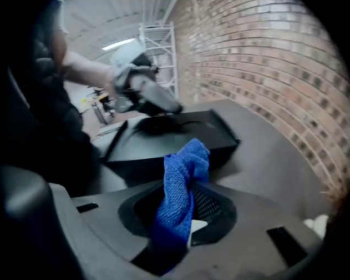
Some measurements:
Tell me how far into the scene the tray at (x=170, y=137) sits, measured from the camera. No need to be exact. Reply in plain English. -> The tray at (x=170, y=137) is at a depth of 0.15m.
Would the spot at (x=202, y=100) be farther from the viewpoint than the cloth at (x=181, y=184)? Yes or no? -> Yes
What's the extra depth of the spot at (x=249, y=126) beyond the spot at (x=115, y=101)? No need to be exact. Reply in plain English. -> The difference in camera distance, the spot at (x=249, y=126) minus the spot at (x=115, y=101), is 0.11m.
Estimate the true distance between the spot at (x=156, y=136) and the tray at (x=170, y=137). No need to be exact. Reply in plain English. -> The estimated distance from the tray at (x=170, y=137) to the spot at (x=156, y=136) is 0.03m.
